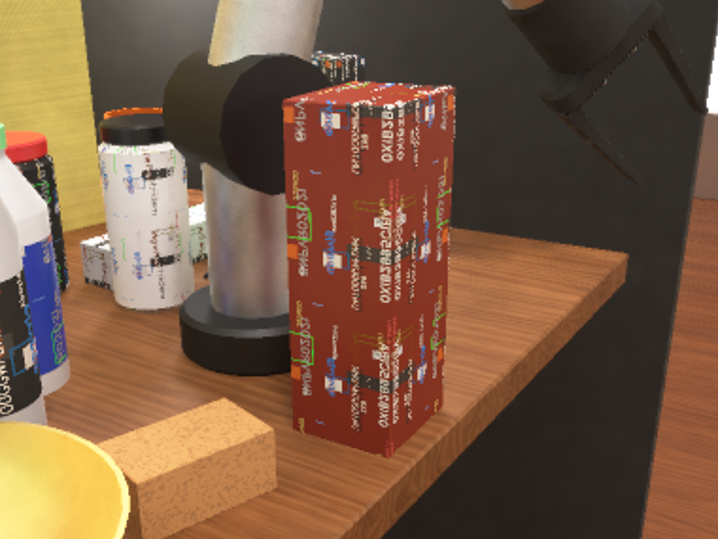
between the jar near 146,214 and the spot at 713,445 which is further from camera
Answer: The spot at 713,445
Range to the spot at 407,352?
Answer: 19.7 inches
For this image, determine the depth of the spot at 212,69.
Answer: 22.3 inches
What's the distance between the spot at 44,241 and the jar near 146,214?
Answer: 5.2 inches
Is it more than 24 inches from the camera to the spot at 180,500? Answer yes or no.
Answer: No
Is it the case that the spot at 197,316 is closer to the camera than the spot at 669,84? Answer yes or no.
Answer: Yes
